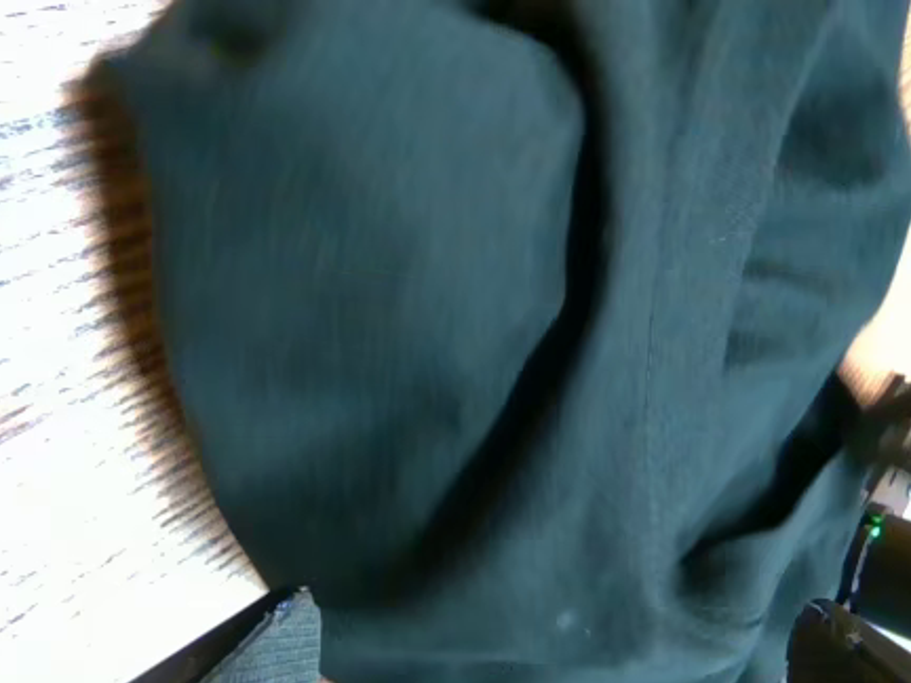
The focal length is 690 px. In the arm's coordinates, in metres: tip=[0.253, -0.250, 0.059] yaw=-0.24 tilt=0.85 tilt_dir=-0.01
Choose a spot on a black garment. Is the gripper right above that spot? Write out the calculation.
Black garment: at (530, 211)
Going straight down, the gripper lands at: (366, 516)
Error right in the picture ≈ 0.034 m
Error up in the picture ≈ 0.054 m
Picture right, in the arm's axes = (cos(yaw), sin(yaw)) = (cos(-0.24), sin(-0.24)) = (0.971, -0.238)
Picture up, in the arm's axes = (-sin(yaw), cos(yaw)) = (0.238, 0.971)
Move = error right × picture right + error up × picture up = 0.034 × (0.971, -0.238) + 0.054 × (0.238, 0.971) = (0.046, 0.044) m
Goal = tip + move = (0.253, -0.250) + (0.046, 0.044) = (0.299, -0.206) m
Length of the move = √(0.046² + 0.044²) = 0.064 m
Lined up (within 0.02 m)? 0.064 ≥ 0.02, so no
